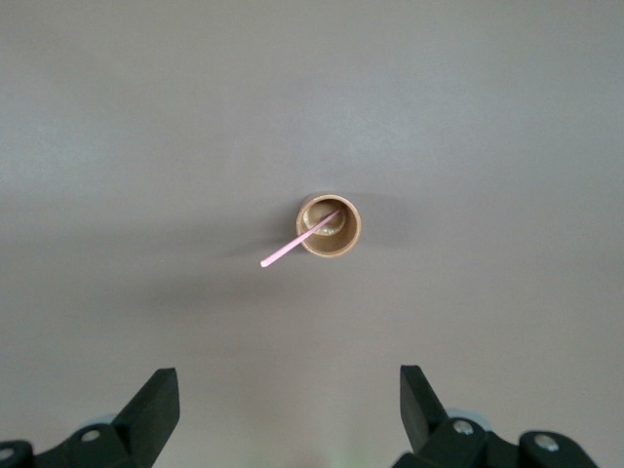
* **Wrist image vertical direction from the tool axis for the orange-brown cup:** up
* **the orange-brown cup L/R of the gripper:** right
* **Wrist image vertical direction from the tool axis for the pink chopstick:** up
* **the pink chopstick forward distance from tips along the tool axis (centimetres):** 32
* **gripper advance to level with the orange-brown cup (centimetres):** 39
